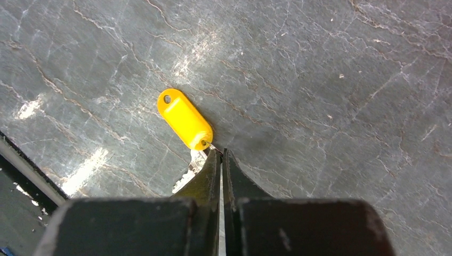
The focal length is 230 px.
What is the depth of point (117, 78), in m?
0.16
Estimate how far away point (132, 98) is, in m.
0.16
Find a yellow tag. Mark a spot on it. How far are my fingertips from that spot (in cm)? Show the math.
Where the fingertips would meet: at (221, 155), depth ≈ 14.9 cm
Yellow tag: at (192, 128), depth ≈ 15.3 cm
Forward = object depth - fingertip depth = 15.3 - 14.9 = 0.4 cm
Right of the fingertips ≈ -2.0 cm
Down from the fingertips ≈ -1.8 cm
Distance = √(forward² + right² + down²) = √(0.4² + (-2.0)² + (-1.8)²) = 2.7 cm
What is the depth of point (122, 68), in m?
0.16
